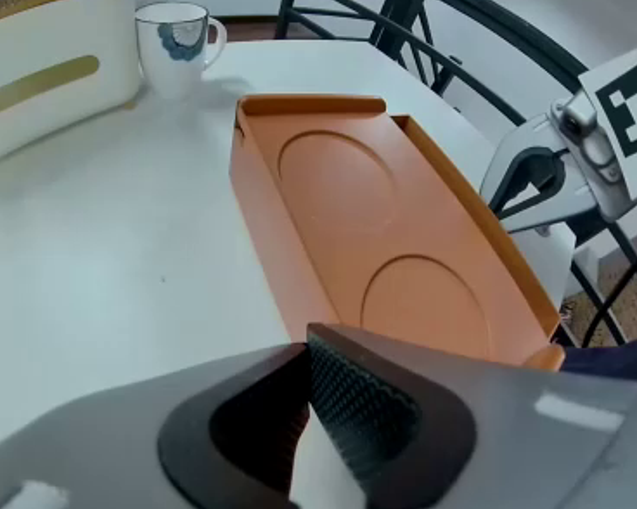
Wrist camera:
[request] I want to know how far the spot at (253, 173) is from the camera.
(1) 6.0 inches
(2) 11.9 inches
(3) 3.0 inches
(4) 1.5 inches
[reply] 1
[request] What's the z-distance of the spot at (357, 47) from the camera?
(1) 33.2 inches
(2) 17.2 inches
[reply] 2
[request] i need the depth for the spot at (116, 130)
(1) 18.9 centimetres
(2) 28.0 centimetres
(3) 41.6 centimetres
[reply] 1
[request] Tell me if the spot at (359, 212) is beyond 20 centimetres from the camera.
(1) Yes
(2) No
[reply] 2
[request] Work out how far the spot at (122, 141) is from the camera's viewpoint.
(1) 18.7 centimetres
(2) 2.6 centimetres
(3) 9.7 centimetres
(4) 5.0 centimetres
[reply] 1
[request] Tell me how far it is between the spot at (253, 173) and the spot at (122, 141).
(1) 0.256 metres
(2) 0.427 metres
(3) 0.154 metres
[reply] 3
